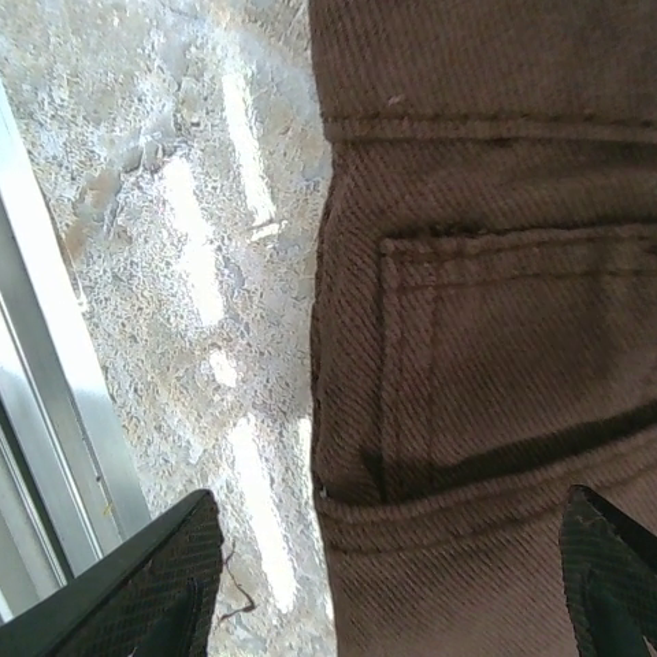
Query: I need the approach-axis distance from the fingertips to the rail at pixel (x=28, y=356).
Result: 2.8 centimeters
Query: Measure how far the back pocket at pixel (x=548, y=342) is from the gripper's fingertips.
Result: 4.7 centimeters
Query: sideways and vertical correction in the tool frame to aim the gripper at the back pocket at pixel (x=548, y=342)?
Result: 3.2 centimeters to the right; 2.1 centimeters up
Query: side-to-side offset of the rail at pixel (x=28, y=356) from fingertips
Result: 7.8 centimeters to the left
